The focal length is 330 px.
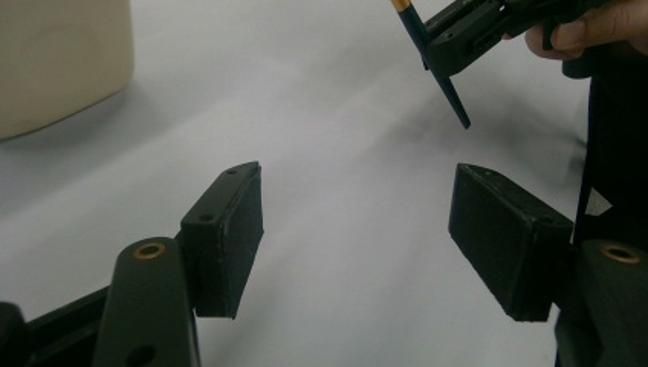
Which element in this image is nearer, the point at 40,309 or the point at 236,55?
the point at 40,309

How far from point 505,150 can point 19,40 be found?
1.042 feet

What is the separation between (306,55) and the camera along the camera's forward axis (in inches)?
10.04

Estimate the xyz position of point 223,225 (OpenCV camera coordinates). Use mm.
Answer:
(-22, 9, 73)

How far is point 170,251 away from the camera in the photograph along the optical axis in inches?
2.79

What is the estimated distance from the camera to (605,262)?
0.209 ft

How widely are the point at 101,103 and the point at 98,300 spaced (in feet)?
0.48

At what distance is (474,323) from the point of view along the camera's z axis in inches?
7.61

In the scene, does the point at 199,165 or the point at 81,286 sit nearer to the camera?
the point at 81,286

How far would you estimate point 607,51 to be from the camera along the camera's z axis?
19.6cm

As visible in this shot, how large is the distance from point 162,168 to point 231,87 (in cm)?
7.3

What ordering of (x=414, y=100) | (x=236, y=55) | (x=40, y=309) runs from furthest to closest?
(x=414, y=100), (x=236, y=55), (x=40, y=309)

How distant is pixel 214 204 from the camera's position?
0.08 meters

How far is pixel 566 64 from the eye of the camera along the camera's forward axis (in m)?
0.22

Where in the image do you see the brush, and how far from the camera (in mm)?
[447, 92], 203 mm

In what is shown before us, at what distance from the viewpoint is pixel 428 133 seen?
0.862 ft

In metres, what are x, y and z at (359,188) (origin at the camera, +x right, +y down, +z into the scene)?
(0.022, 0.003, 0.210)

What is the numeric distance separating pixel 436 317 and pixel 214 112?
0.17 meters
